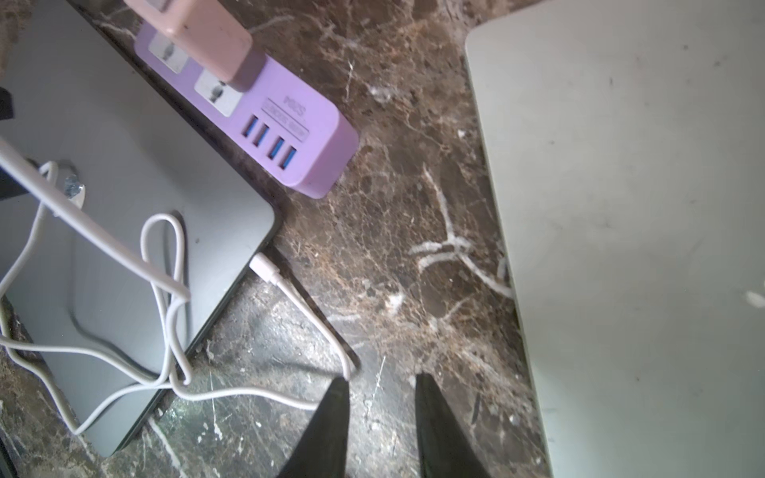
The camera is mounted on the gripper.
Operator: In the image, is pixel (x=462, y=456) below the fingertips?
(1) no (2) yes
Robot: (2)
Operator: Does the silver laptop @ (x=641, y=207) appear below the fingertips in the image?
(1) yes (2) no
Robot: (2)
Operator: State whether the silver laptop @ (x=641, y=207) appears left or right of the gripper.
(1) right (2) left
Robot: (1)
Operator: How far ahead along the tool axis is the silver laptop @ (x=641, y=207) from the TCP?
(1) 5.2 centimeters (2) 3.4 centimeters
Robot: (1)
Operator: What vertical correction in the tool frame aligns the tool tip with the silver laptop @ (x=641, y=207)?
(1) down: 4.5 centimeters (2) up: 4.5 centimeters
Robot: (2)
